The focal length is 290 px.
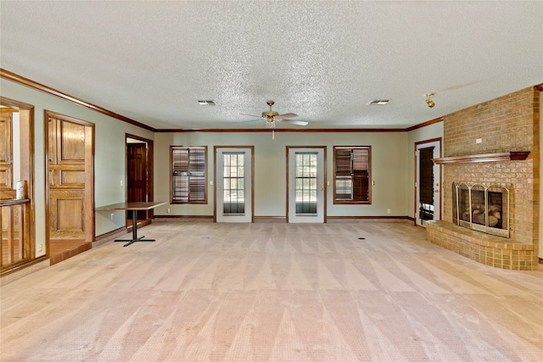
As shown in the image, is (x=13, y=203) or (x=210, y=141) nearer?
(x=13, y=203)

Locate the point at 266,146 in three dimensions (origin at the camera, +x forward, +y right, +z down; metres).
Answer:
(7.74, -0.13, -0.94)

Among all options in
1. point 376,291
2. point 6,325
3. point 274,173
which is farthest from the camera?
point 274,173

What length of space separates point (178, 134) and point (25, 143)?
13.7ft

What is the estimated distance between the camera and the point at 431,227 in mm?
5504

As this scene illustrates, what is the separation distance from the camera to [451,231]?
192 inches

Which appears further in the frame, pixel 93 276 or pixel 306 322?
pixel 93 276

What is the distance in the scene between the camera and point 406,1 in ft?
6.50

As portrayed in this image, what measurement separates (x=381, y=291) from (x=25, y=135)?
16.0ft

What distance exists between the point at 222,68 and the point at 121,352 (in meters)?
2.83

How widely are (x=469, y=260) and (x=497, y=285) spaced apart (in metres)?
1.02

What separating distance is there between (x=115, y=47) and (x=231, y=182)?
526 centimetres

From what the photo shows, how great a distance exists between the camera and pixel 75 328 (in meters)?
2.45

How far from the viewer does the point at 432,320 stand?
2582mm

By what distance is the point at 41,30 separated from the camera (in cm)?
237

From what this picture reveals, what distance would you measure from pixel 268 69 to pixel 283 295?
2.51 metres

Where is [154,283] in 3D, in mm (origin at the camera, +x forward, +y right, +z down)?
(3443, -1406, 1237)

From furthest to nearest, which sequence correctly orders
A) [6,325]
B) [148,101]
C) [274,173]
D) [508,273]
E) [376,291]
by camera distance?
[274,173]
[148,101]
[508,273]
[376,291]
[6,325]

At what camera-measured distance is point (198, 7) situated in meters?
2.05

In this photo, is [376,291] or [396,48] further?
[376,291]

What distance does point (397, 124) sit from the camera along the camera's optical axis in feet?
22.7

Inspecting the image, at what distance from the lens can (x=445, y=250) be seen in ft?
16.1

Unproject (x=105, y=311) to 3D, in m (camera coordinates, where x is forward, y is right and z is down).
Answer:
(2.75, -1.59, 1.26)
